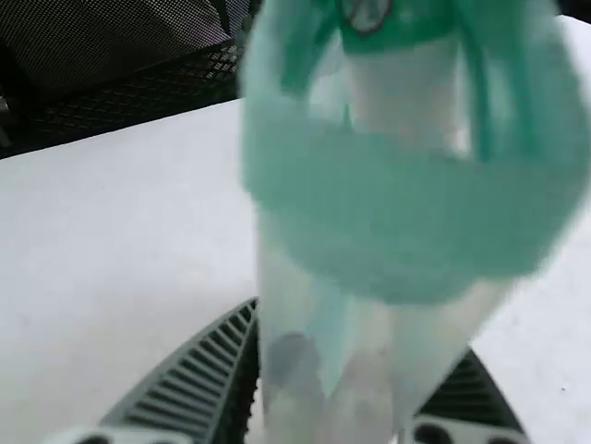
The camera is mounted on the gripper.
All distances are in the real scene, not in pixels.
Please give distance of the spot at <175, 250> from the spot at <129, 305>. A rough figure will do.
5 centimetres

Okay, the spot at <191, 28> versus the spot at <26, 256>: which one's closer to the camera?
the spot at <26, 256>

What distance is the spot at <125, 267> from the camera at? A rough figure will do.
29 centimetres

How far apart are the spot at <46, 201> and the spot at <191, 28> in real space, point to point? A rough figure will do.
43 centimetres

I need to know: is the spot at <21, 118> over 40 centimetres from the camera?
yes

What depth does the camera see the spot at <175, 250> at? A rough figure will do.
30 centimetres

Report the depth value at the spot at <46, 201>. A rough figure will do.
35 centimetres

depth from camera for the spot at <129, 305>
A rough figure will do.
27 centimetres

